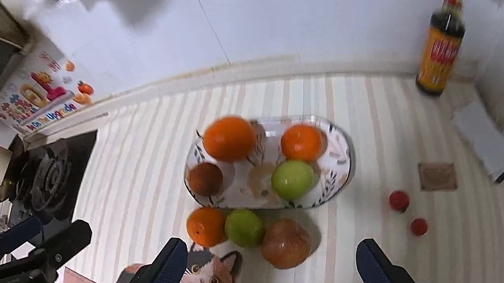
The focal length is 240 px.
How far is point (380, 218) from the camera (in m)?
0.33
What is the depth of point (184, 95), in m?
0.53
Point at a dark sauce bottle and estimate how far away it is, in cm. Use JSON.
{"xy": [440, 55], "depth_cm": 29.1}
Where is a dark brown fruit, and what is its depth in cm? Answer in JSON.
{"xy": [205, 179], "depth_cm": 35.6}
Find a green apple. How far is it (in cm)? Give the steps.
Pixel: (292, 179)
Edge pixels: (276, 194), (309, 164)
Apparent span = √((309 − 276)² + (194 − 164)²) = 45 px
Real span ≈ 6.0 cm
Depth = focal length × real span ÷ apparent span = 240 × 6.0 ÷ 45 = 32.0 cm
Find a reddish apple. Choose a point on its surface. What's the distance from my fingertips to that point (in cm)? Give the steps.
Where the fingertips would meet: pixel (272, 242), depth ≈ 12.9 cm
Reddish apple: pixel (285, 243), depth ≈ 28.8 cm
Ahead = object depth − fingertip depth = 28.8 − 12.9 = 15.9 cm
Right of the fingertips ≈ 1.7 cm
Down from the fingertips ≈ 4.6 cm
Total distance = √(ahead² + right² + down²) = √(15.9² + 1.7² + 4.6²) = 16.6 cm
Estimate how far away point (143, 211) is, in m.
0.42
